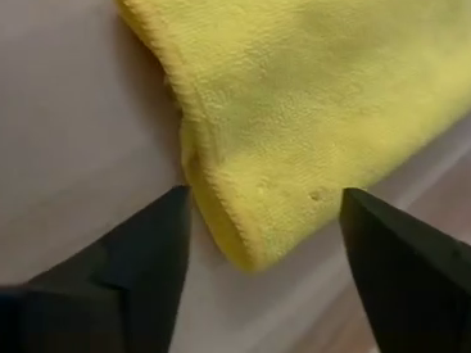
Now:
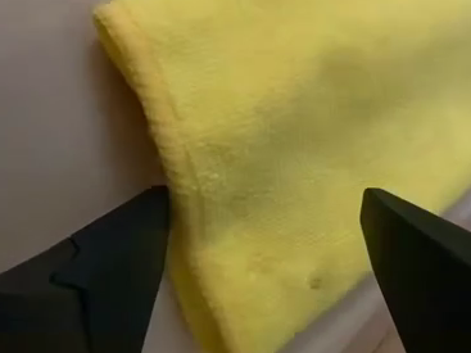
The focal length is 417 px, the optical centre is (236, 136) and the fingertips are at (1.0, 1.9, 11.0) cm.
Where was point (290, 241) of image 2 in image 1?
[290, 163]
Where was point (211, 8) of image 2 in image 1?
out of view
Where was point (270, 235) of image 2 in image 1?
[273, 158]
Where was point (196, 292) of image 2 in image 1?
[215, 202]
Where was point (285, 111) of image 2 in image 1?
[273, 54]
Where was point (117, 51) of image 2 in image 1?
[132, 17]
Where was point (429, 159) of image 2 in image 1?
[415, 95]
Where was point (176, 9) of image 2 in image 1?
out of view
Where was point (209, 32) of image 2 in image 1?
out of view
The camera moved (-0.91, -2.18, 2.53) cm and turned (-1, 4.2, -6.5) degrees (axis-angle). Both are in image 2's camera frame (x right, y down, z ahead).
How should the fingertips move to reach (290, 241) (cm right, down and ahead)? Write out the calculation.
Match in image 1: (290, 163)
Lens distortion: small
Corrected for the turn = (290, 163) rotated by (1, -4.2, 6.5) degrees = (256, 160)
Shift in y = 160 − 241 = -81 px
Pixels from centre = 160 − 136 = 24 px
Depth = (focal length × move down − pixels from centre × move ahead) ÷ shift = (417 × (-2.18) − 24 × 2.53) ÷ (-81) = (-909.06 − 60.72) ÷ (-81) = -969.78 ÷ (-81) = 12.0 cm
Right of the camera = (x − centre x) × depth ÷ focal length = (290 − 236) × 12.0 ÷ 417 = 1.6 cm
Down from the camera = (y − centre y) × depth ÷ focal length = (241 − 136) × 12.0 ÷ 417 = 3.0 cm
From the fingertips = (right, down, depth) − fingertips = (1.6, 3.0, 12.0) − (1.0, 1.9, 11.0) = (0.6, 1.1, 1.0) cm
Would the fingertips close on that exact spot? maybe
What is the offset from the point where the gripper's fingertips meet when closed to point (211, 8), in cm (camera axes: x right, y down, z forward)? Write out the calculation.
Match in image 1: out of view, so can't triangulate
Depth by eye ≈ 10.4 cm
Right of the camera = (x − centre x) × depth ÷ focal length = (211 − 236) × 10.4 ÷ 417 = -0.6 cm
Down from the camera = (y − centre y) × depth ÷ focal length = (8 − 136) × 10.4 ÷ 417 = -3.2 cm
From the fingertips = (right, down, depth) − fingertips = (-0.6, -3.2, 10.4) − (1.0, 1.9, 11.0) = (-1.6, -5.1, -0.6) cm
Would the fingertips close on that exact spot? no
